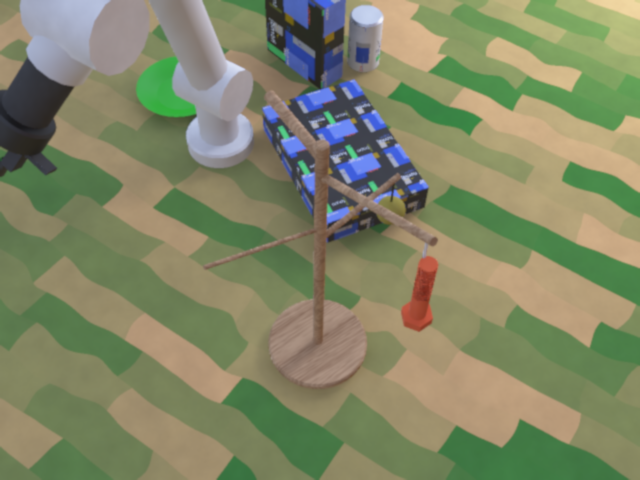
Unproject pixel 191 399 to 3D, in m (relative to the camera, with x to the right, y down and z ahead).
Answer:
(-0.193, 0.240, 1.152)

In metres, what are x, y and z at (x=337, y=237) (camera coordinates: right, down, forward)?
(0.030, -0.004, 1.323)

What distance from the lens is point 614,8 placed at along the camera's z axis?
1.71 metres

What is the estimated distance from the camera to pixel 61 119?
1486 millimetres

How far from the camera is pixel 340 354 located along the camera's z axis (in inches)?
46.59

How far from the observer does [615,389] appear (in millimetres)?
1171

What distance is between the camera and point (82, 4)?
80.5 centimetres

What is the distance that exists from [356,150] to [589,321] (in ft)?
1.61

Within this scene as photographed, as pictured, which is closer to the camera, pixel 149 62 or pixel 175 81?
pixel 175 81

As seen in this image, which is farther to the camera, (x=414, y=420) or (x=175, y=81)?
(x=175, y=81)

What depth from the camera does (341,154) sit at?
1365 millimetres

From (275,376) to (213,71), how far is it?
0.50m

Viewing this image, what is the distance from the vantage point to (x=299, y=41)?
1.50 meters

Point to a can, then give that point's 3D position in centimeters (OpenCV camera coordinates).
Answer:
[364, 38], at (8.7, -39.4, 149.9)

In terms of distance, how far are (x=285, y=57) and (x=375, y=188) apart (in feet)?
1.36

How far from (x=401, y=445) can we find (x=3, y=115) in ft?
2.28

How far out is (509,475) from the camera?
1091 millimetres

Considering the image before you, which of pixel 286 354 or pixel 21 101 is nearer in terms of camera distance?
pixel 21 101
